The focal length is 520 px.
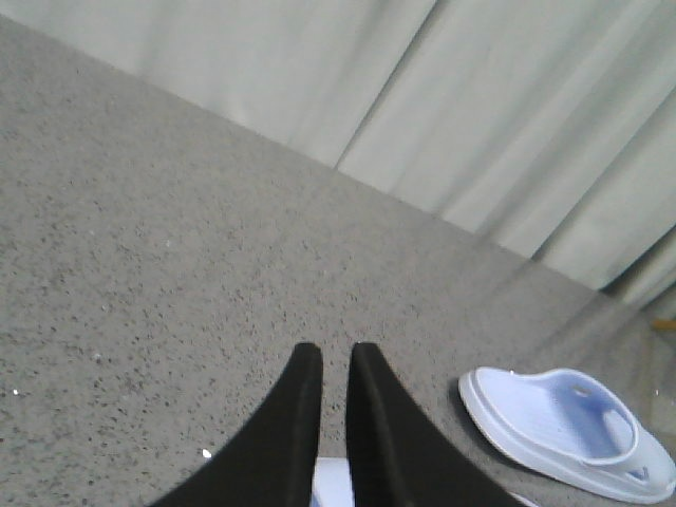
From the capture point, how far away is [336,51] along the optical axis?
591 mm

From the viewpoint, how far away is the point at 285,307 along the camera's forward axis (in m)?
0.395

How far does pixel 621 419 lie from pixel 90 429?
484mm

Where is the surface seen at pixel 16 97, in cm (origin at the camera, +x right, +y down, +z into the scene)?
(-25.2, -10.5, 41.0)

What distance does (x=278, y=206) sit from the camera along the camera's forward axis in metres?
0.511

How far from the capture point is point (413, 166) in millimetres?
722

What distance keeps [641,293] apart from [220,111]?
0.871 meters

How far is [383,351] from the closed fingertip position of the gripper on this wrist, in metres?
0.315

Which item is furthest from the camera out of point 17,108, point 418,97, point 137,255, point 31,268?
point 418,97

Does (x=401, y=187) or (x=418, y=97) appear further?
(x=401, y=187)

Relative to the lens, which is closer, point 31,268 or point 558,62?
point 31,268

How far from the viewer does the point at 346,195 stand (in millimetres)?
629

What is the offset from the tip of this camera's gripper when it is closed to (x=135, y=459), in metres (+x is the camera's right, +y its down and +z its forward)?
(-0.095, 0.074, 0.130)

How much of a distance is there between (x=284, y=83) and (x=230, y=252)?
268 millimetres

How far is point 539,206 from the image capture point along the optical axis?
772 millimetres

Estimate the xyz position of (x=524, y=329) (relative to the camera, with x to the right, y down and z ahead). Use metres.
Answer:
(0.220, 0.115, 0.620)

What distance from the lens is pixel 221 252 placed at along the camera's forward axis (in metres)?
0.403

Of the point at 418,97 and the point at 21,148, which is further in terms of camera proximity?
the point at 418,97

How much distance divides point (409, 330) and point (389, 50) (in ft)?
1.067

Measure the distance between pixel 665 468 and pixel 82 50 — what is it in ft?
2.198

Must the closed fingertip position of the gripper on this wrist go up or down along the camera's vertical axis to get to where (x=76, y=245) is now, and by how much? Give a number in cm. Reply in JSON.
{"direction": "up", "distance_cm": 2.5}

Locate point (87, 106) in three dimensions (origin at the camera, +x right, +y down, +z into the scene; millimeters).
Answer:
(-219, -110, 458)

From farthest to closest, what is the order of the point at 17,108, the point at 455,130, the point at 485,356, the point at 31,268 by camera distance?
the point at 455,130, the point at 485,356, the point at 17,108, the point at 31,268

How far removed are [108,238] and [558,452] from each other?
14.05 inches

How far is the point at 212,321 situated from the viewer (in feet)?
1.123

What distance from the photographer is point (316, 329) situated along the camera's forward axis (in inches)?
15.60

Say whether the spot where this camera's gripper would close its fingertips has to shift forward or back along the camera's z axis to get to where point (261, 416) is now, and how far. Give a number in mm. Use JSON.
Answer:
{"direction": "back", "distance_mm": 34}
